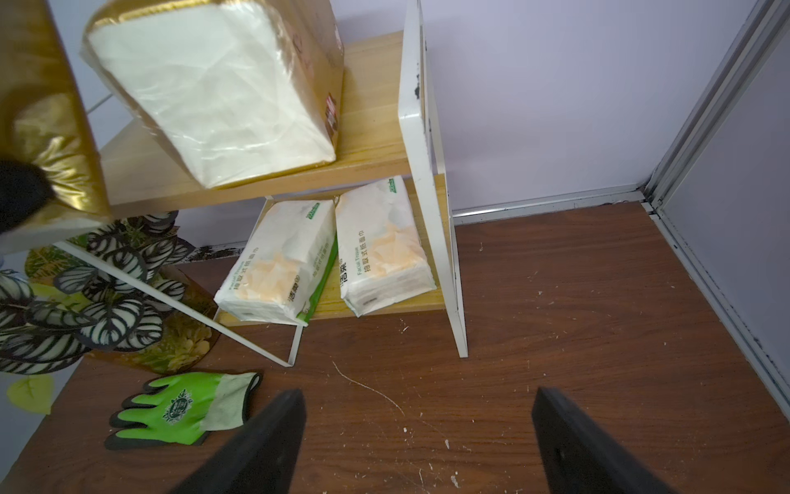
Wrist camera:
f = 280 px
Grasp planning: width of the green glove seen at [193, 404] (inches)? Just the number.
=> 4.2
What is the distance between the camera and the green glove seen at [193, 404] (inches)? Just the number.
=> 17.5
